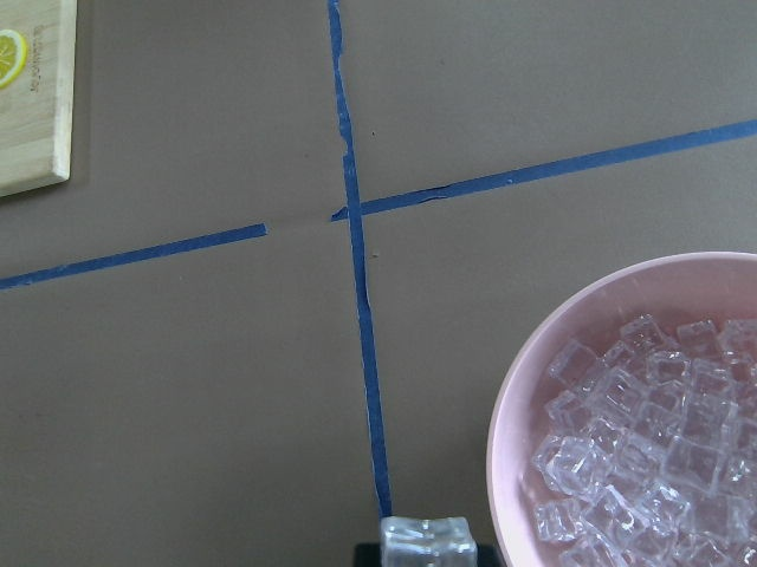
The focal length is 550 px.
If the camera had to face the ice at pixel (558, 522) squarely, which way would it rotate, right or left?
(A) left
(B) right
B
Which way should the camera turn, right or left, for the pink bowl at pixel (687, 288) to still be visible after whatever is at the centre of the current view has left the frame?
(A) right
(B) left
A
